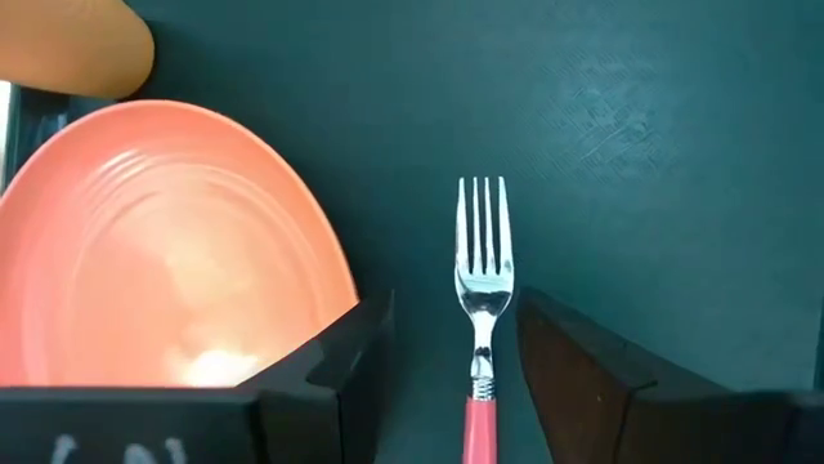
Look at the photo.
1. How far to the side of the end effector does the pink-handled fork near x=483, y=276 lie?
2.0 centimetres to the right.
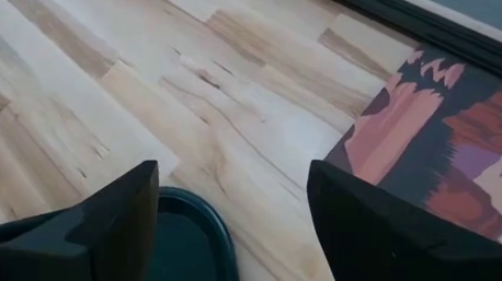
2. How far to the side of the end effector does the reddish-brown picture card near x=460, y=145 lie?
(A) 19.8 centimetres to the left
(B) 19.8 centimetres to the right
B
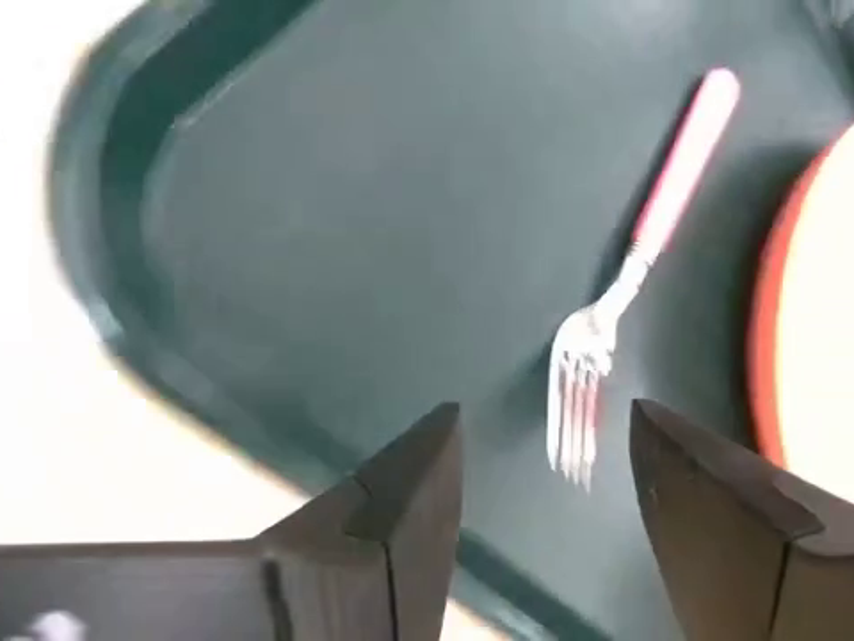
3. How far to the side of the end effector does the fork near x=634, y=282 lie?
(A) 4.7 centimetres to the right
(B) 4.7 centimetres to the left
A
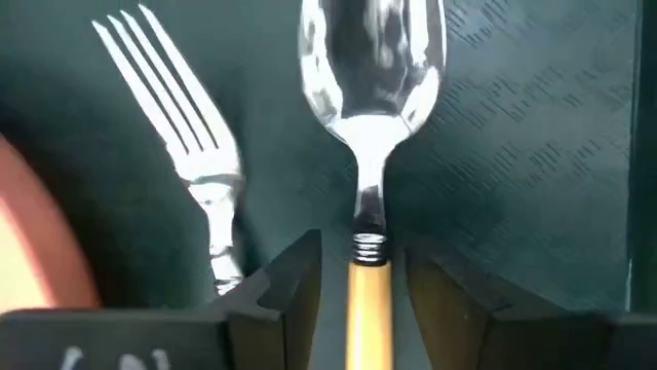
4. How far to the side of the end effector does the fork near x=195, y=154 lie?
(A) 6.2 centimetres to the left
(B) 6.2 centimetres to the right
A
